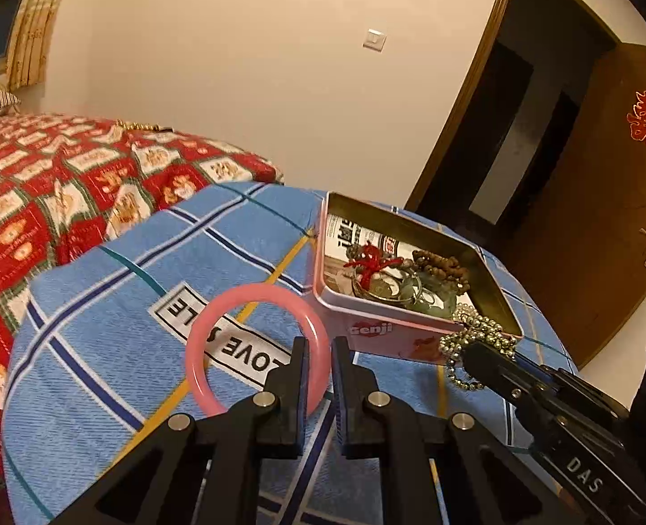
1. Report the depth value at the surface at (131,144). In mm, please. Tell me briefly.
Around 328mm.
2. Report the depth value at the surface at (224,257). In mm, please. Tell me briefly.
Around 209mm.
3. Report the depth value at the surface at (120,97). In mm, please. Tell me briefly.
Around 1142mm.
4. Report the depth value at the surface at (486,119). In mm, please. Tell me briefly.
Around 2217mm.
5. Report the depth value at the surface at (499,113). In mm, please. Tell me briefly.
Around 2140mm.
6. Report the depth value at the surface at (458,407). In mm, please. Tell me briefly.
Around 173mm.
